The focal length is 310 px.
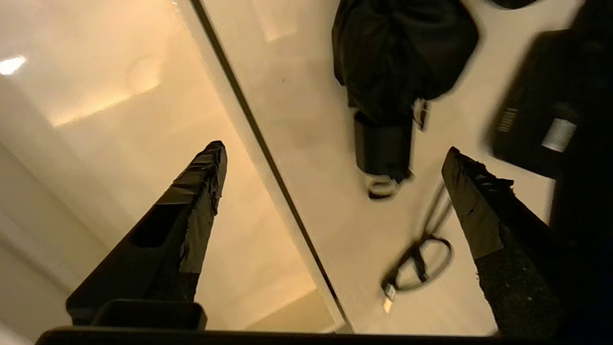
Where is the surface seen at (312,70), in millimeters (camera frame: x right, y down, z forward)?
(2, -62, 186)

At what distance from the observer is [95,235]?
31.3cm

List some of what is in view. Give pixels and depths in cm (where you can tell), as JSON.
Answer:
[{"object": "looped black cable", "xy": [421, 258]}, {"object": "black box", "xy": [526, 110], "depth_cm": 26.7}]

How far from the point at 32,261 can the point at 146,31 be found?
206 mm

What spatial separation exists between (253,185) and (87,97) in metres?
0.17

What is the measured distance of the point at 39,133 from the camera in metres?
0.25

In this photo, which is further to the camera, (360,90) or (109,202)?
(109,202)

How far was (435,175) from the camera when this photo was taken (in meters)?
0.28

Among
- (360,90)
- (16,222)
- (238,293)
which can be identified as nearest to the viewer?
(360,90)

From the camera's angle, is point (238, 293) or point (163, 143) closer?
point (163, 143)

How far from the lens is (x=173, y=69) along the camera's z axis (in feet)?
0.87

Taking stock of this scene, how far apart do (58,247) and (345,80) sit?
0.28m

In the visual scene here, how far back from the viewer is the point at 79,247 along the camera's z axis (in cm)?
29.1

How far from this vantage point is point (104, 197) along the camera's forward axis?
0.977ft

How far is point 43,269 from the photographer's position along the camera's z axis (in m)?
0.25

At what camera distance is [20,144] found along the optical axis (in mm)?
252

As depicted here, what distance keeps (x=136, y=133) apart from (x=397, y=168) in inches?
9.01

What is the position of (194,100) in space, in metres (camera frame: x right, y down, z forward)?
(-0.105, -0.067, 0.284)
